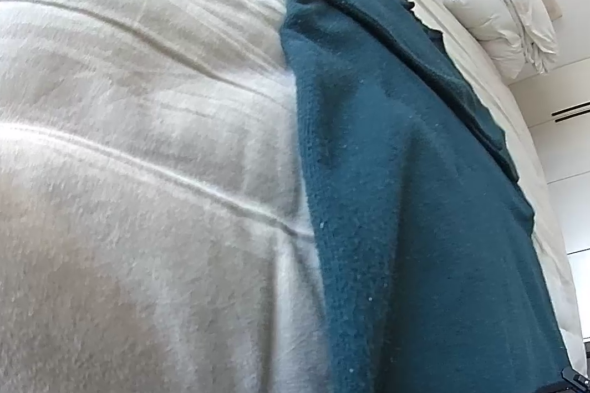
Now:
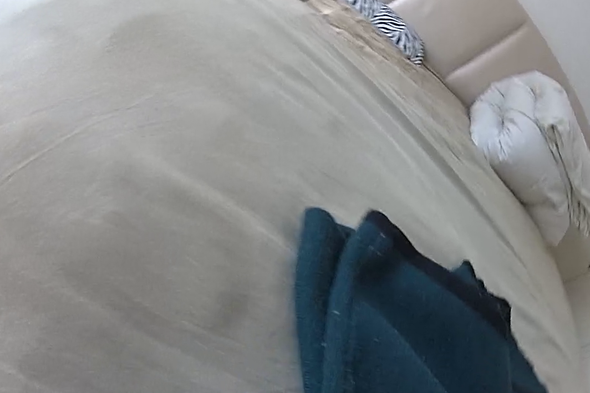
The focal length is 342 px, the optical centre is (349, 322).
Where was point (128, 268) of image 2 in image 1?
out of view
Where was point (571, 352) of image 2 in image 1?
[526, 146]
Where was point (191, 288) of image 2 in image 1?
out of view
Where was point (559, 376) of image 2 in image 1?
[511, 140]
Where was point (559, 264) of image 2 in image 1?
[522, 111]
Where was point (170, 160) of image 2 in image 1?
out of view
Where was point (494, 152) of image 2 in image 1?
out of view
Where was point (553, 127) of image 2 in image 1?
out of view
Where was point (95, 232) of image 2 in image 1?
out of view
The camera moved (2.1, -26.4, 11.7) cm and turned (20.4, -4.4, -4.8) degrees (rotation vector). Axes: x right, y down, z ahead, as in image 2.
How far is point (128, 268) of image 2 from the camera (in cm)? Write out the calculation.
Same point in image 1: out of view, so can't triangulate
Depth ≈ 10.9 cm
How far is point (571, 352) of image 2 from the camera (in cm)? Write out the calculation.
Same point in image 1: (526, 146)
Lens distortion: too large to triangulate
Depth ≈ 83.4 cm
